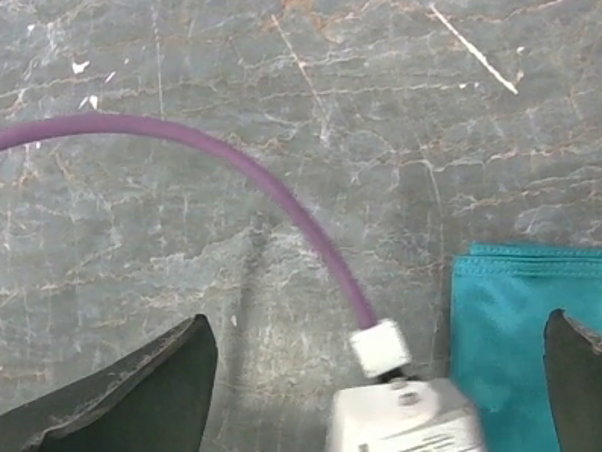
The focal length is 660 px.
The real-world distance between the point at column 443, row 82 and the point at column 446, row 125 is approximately 2.3 cm.
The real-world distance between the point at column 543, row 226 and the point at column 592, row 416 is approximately 21.4 cm.
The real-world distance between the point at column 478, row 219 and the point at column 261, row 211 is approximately 11.5 cm.
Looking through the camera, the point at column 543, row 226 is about 30.9 cm away.
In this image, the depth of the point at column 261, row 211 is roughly 35.7 cm.
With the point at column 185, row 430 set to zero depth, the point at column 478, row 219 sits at 18.8 cm.
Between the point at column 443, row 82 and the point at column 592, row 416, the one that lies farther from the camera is the point at column 443, row 82.
